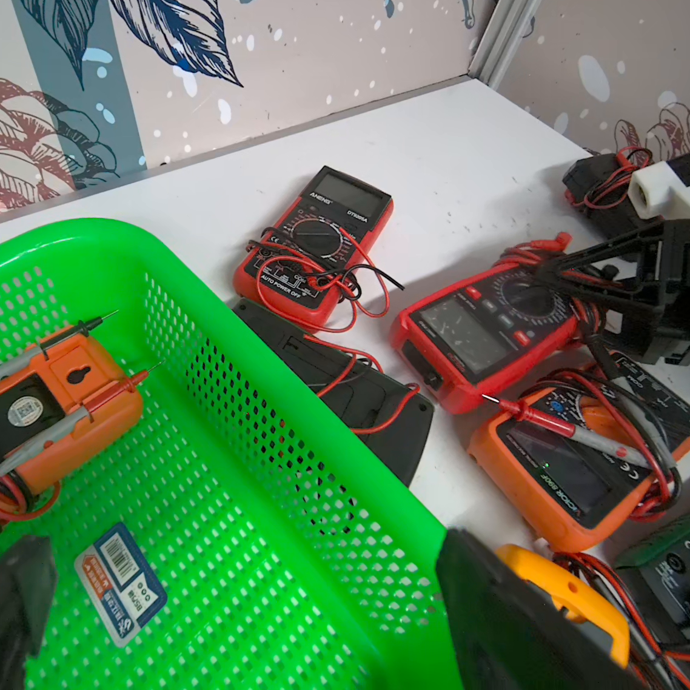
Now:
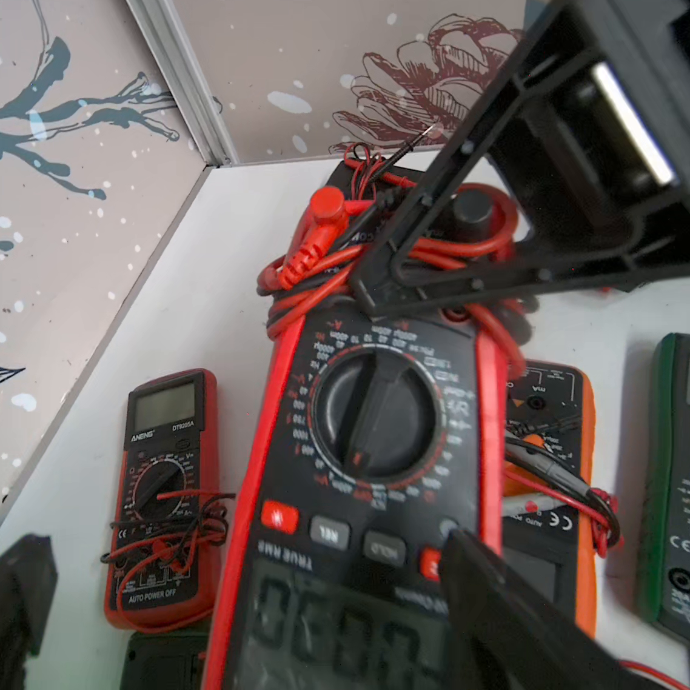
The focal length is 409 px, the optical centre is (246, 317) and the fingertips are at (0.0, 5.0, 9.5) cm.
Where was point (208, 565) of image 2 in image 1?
[333, 299]
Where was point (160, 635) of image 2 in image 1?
[272, 313]
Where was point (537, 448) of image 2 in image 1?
[654, 419]
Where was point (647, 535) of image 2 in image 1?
[669, 530]
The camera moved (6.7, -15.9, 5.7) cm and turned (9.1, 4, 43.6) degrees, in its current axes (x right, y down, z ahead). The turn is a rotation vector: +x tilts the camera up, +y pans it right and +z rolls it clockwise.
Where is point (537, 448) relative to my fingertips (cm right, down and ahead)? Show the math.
In image 1: (654, 419)
Lens distortion: small
Corrected for the turn = (654, 419) rotated by (-9.1, -4, -43.6) degrees = (583, 191)
Shift in y = 191 − 448 = -257 px
Pixels from centre = 191 − 317 = -126 px
Depth = (focal length × move down − pixels from centre × move ahead) / shift = (409 × (-15.9) − (-126) × 5.7) / (-257) = (-6503.1 − (-718.2)) / (-257) = -5784.9 / (-257) = 22.5 cm
Right of the camera ≈ 16.0 cm
Down from the camera ≈ 6.7 cm
Offset = (right, down, depth) − fingertips = (16.0, 6.7, 22.5) − (0.0, 5.0, 9.5) = (16.0, 1.7, 13.0) cm
Is that point where the fingertips would close? no
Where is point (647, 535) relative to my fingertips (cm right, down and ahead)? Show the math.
In image 1: (669, 530)
Lens distortion: small
Corrected for the turn = (669, 530) rotated by (-9.1, -4, -43.6) degrees = (676, 253)
Shift in y = 253 − 535 = -282 px
Pixels from centre = 253 − 317 = -64 px
Depth = (focal length × move down − pixels from centre × move ahead) / shift = (409 × (-15.9) − (-64) × 5.7) / (-282) = (-6503.1 − (-364.8)) / (-282) = -6138.3 / (-282) = 21.8 cm
Right of the camera ≈ 21.5 cm
Down from the camera ≈ 10.9 cm
Offset = (right, down, depth) − fingertips = (21.5, 10.9, 21.8) − (0.0, 5.0, 9.5) = (21.5, 5.9, 12.3) cm
Is that point where the fingertips would close? no
